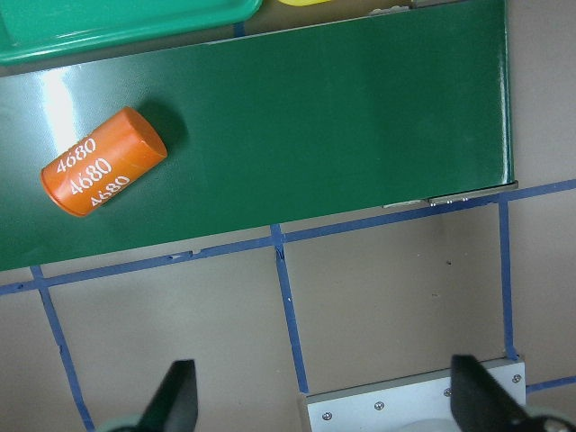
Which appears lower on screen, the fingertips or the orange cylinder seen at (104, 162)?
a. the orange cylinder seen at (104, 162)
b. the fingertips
b.
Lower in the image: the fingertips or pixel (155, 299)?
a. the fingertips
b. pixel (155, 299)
a.
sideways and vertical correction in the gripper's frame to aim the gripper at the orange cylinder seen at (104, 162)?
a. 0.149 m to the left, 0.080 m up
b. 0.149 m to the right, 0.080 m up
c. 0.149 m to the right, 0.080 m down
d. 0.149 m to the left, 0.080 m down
a.
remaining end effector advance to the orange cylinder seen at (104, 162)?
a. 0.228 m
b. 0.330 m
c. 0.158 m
c.
